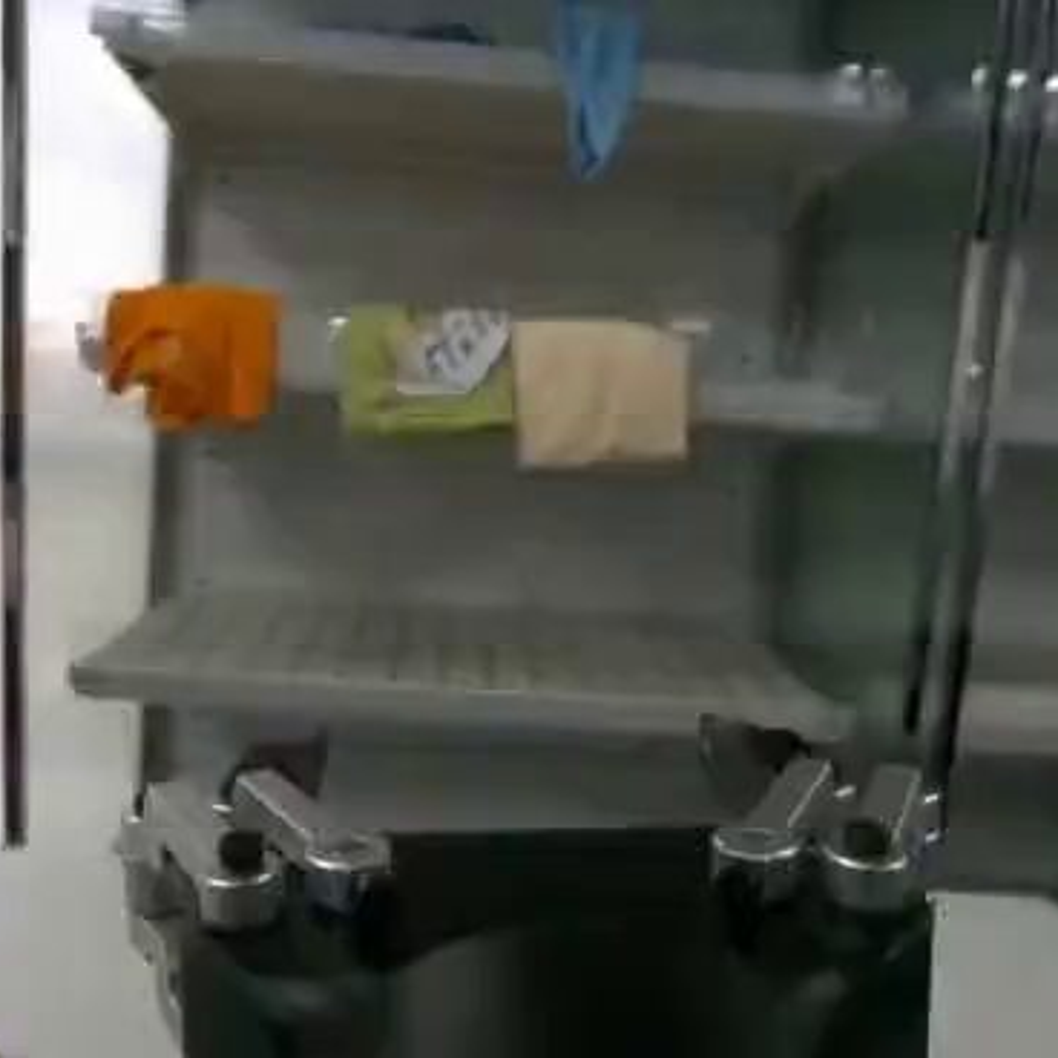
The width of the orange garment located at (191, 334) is 0.183 m.
